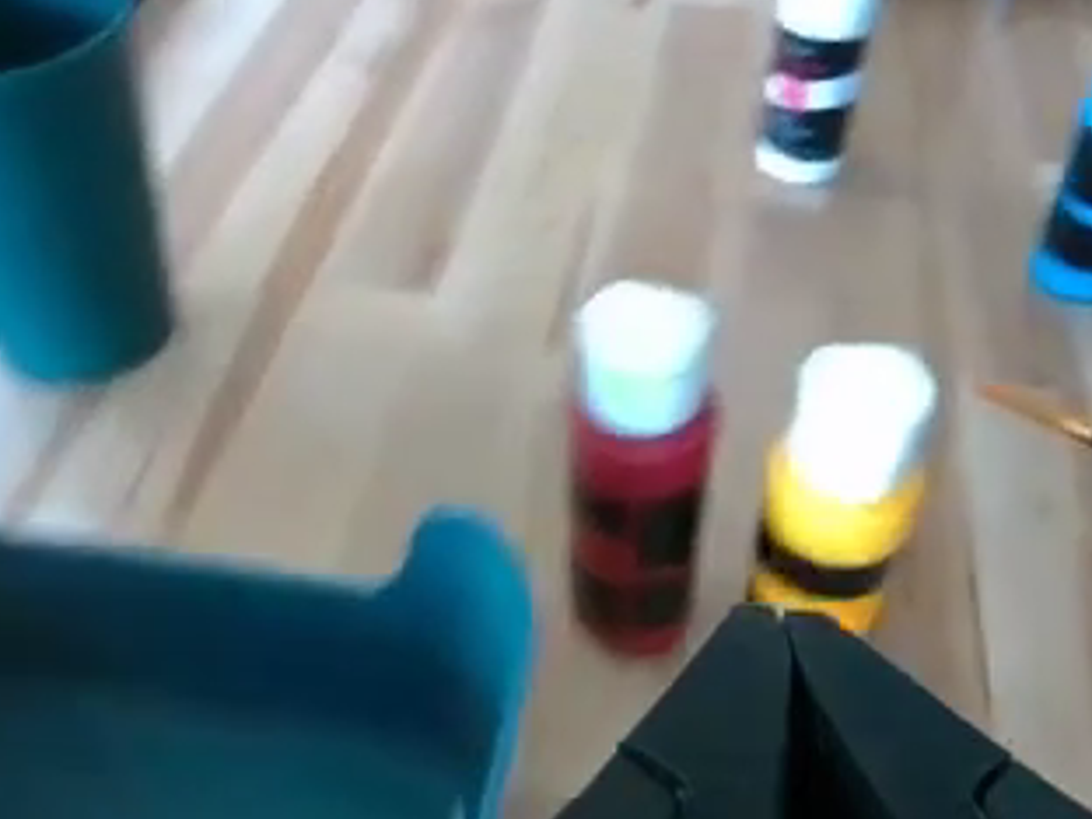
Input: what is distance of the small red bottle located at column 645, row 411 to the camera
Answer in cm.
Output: It's about 23.6 cm away.
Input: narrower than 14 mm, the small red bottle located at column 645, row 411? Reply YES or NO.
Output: NO
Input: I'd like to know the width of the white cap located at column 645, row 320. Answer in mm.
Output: I'd estimate 26 mm.
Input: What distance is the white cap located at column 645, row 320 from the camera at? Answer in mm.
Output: That's 234 mm.
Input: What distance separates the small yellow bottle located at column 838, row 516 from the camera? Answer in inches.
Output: Estimated at 9.2 in.
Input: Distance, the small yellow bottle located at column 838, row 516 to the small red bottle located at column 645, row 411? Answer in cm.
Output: Just about 4.5 cm.
